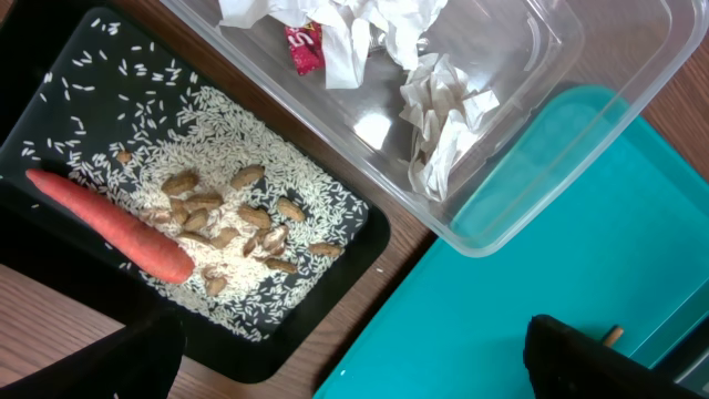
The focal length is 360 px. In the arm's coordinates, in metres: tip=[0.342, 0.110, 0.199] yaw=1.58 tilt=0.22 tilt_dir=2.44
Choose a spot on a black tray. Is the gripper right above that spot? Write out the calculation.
Black tray: at (52, 251)
Spot straight below the gripper: (317, 170)
Offset right in the image ≈ -0.202 m
Offset up in the image ≈ -0.056 m
Image right, in the arm's axes = (cos(yaw), sin(yaw)) = (cos(1.58), sin(1.58)) = (-0.009, 1.000)
Image up, in the arm's axes = (-sin(yaw), cos(yaw)) = (-1.000, -0.009)
Move = offset right * image right + offset up * image up = -0.202 * (-0.009, 1.000) + (-0.056) * (-1.000, -0.009) = (0.058, -0.201) m
Goal = tip + move = (0.342, 0.110) + (0.058, -0.201) = (0.400, -0.091) m
Length of the move = sqrt(0.058^2 + (-0.201)^2) = 0.209 m
Lined up (within 0.02 m)? 0.209 >= 0.02, so no
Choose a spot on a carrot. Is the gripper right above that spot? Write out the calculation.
Carrot: at (149, 248)
Spot straight below the gripper: (317, 170)
Offset right in the image ≈ -0.127 m
Offset up in the image ≈ -0.053 m
Image right, in the arm's axes = (cos(yaw), sin(yaw)) = (cos(1.58), sin(1.58)) = (-0.009, 1.000)
Image up, in the arm's axes = (-sin(yaw), cos(yaw)) = (-1.000, -0.009)
Move = offset right * image right + offset up * image up = -0.127 * (-0.009, 1.000) + (-0.053) * (-1.000, -0.009) = (0.054, -0.127) m
Goal = tip + move = (0.342, 0.110) + (0.054, -0.127) = (0.396, -0.017) m
Length of the move = sqrt(0.054^2 + (-0.127)^2) = 0.138 m
Lined up (within 0.02 m)? 0.138 >= 0.02, so no
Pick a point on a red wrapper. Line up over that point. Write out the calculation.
Red wrapper: at (304, 37)
Spot straight below the gripper: (317, 170)
Offset right in the image ≈ -0.008 m
Offset up in the image ≈ 0.094 m
Image right, in the arm's axes = (cos(yaw), sin(yaw)) = (cos(1.58), sin(1.58)) = (-0.009, 1.000)
Image up, in the arm's axes = (-sin(yaw), cos(yaw)) = (-1.000, -0.009)
Move = offset right * image right + offset up * image up = -0.008 * (-0.009, 1.000) + 0.094 * (-1.000, -0.009) = (-0.094, -0.009) m
Goal = tip + move = (0.342, 0.110) + (-0.094, -0.009) = (0.248, 0.101) m
Length of the move = sqrt((-0.094)^2 + (-0.009)^2) = 0.094 m
Already lined up (within 0.02 m)? 0.094 >= 0.02, so no
